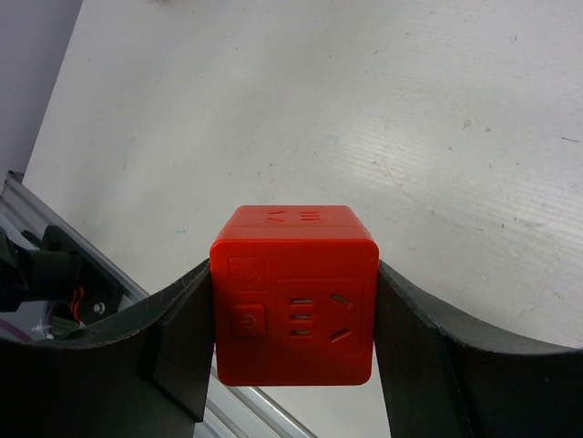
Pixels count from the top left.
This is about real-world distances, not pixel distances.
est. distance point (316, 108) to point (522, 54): 159 millimeters.
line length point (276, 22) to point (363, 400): 354 millimeters.
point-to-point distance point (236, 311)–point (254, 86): 294 millimeters.
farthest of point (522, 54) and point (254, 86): Point (254, 86).
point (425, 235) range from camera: 262 millimeters.
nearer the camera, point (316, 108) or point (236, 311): Point (236, 311).
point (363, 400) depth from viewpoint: 269 millimeters.
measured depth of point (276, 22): 358 millimeters.
